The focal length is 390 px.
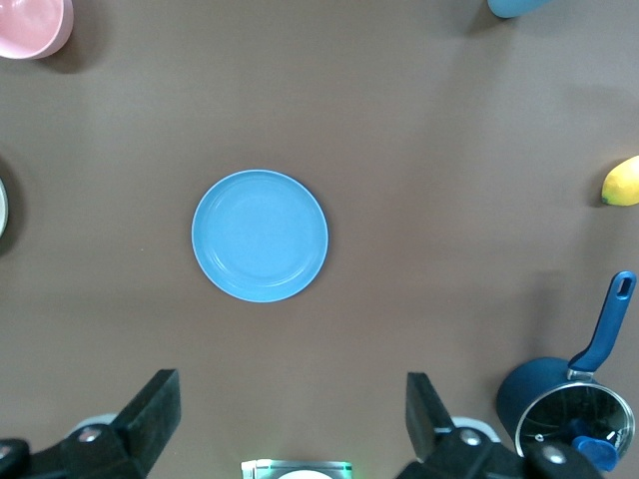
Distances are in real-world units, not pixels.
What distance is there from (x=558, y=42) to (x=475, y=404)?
22.51 inches

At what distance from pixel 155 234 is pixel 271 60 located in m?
0.309

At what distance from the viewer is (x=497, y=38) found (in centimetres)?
52.6

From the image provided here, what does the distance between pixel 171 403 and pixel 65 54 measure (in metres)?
0.590

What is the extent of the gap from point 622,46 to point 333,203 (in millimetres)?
451

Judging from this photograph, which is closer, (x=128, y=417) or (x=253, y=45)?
(x=128, y=417)

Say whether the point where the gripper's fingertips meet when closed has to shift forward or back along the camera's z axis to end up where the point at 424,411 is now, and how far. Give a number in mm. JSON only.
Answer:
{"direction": "back", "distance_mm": 43}

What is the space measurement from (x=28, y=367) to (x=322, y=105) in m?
0.651

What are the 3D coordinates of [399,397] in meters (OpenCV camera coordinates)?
(0.132, 0.266, 0.653)

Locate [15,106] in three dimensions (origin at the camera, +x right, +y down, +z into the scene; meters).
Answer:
(-0.441, -0.194, 0.551)

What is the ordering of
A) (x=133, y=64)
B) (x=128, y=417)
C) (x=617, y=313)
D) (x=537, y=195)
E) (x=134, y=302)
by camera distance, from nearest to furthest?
1. (x=128, y=417)
2. (x=617, y=313)
3. (x=133, y=64)
4. (x=537, y=195)
5. (x=134, y=302)

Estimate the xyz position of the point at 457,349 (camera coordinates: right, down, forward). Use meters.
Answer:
(0.223, 0.179, 0.632)

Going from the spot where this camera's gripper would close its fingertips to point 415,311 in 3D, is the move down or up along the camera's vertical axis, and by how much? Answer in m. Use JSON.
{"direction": "down", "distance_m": 0.054}

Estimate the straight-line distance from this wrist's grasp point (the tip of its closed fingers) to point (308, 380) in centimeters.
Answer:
51.4

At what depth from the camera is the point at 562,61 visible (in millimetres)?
532

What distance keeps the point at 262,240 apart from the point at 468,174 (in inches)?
12.74

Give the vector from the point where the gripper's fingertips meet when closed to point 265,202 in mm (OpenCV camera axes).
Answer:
(-74, -118, 412)

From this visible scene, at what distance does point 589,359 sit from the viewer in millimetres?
542

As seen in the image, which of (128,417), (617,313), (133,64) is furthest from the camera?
(133,64)

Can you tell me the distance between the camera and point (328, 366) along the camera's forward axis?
64.1 centimetres

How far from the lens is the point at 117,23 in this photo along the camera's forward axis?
52.6 cm

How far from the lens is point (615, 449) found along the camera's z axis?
52.6 cm

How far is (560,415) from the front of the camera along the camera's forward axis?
0.587 meters

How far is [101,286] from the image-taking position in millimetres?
613

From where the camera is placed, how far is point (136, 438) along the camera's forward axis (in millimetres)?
116

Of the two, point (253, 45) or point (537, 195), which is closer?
point (253, 45)

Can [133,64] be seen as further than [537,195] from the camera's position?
No
